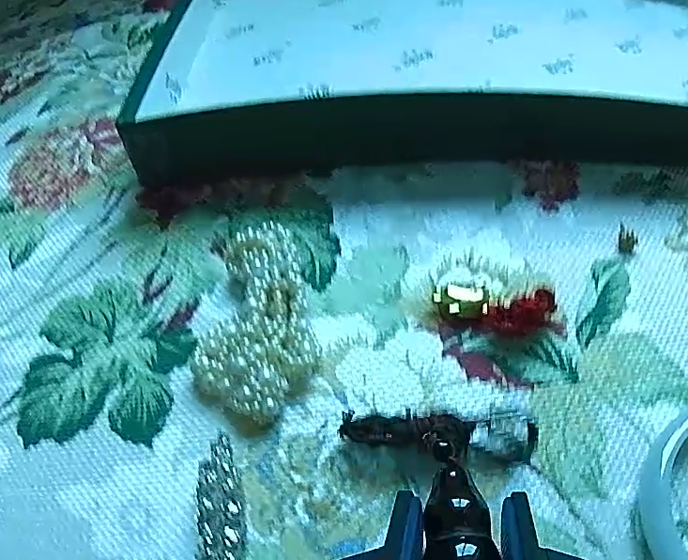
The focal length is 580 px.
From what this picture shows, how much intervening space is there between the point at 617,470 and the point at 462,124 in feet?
0.456

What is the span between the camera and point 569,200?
0.215m

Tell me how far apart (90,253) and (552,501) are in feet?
0.631

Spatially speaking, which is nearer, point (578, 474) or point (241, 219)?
point (578, 474)

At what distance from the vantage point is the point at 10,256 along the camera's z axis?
0.226m

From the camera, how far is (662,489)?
134 mm

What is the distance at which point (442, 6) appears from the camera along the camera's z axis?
0.323 metres

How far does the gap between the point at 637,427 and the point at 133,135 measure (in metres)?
0.209

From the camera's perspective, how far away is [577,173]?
0.737ft

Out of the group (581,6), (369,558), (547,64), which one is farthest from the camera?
(581,6)

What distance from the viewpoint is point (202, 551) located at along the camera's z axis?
14.3 centimetres

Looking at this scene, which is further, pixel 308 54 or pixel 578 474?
pixel 308 54

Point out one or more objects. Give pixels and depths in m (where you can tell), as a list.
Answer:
- dark cord [406, 429]
- dark gourd pendant [457, 547]: 0.105 m
- narrow rhinestone brooch [221, 514]: 0.144 m
- open dark green box [482, 134]: 0.221 m

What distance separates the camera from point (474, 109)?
0.688ft

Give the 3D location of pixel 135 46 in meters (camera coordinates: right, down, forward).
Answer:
(-0.136, -0.149, 0.330)

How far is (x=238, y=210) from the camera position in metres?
0.224

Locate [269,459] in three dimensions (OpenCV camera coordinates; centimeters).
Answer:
(-2.2, 5.1, 16.1)

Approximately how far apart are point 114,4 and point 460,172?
1.249ft
